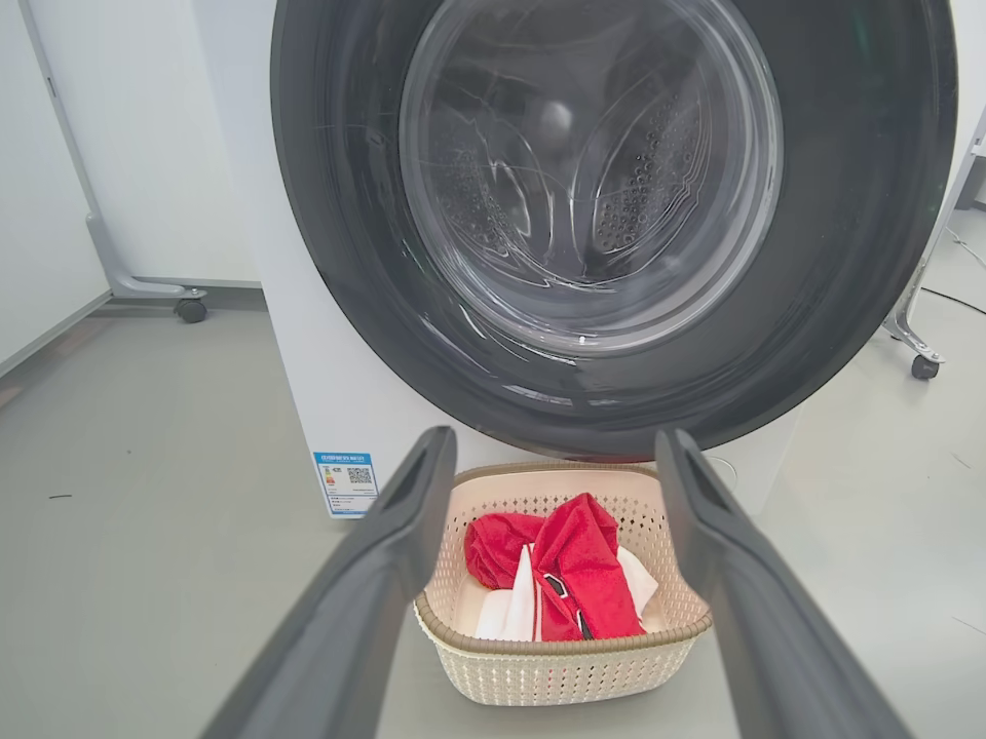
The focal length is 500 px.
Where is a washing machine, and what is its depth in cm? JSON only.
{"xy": [590, 196], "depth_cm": 47.0}
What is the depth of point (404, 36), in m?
0.372
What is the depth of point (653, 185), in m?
0.465
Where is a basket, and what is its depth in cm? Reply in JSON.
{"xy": [507, 673], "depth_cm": 41.0}
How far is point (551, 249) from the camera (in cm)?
49.2
